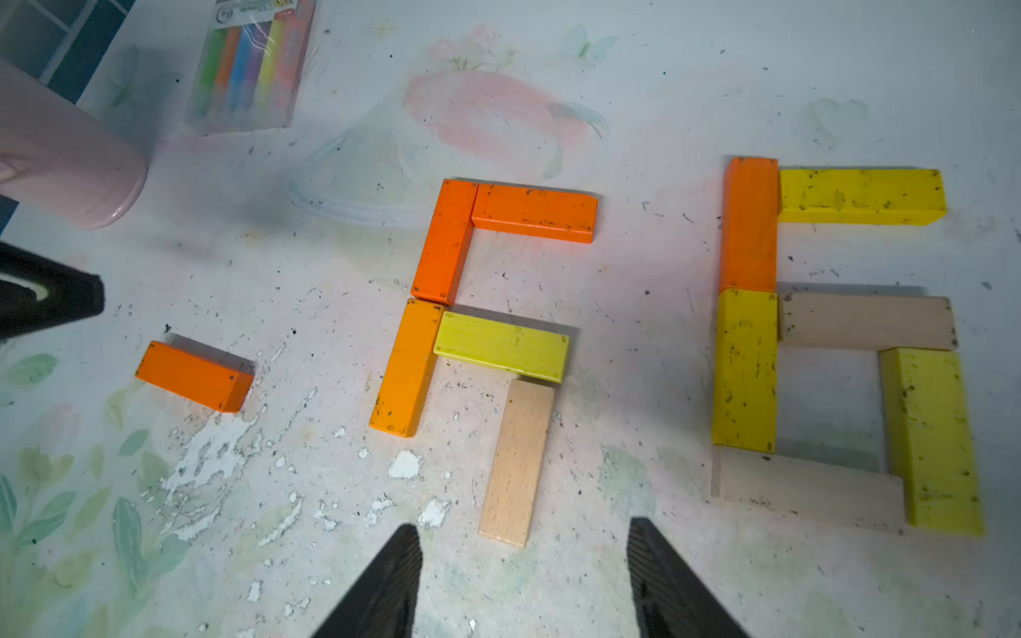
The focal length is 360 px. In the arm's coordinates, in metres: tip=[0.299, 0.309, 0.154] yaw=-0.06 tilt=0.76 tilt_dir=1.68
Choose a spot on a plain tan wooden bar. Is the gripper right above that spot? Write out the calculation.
Plain tan wooden bar: pixel (516, 461)
Spot straight below the gripper: (554, 480)
Gap right in the image ≈ -0.022 m
Gap up in the image ≈ 0.012 m
Image right, in the arm's axes = (cos(yaw), sin(yaw)) = (cos(-0.06), sin(-0.06)) = (0.998, -0.060)
Image up, in the arm's axes = (-sin(yaw), cos(yaw)) = (0.060, 0.998)
Move = gap right × image right + gap up × image up = -0.022 × (0.998, -0.060) + 0.012 × (0.060, 0.998) = (-0.021, 0.013) m
New position = tip + move = (0.299, 0.309) + (-0.021, 0.013) = (0.278, 0.322) m
Length of the move = √((-0.021)² + 0.013²) = 0.025 m
Lined up (within 0.02 m)? 0.025 ≥ 0.02, so no
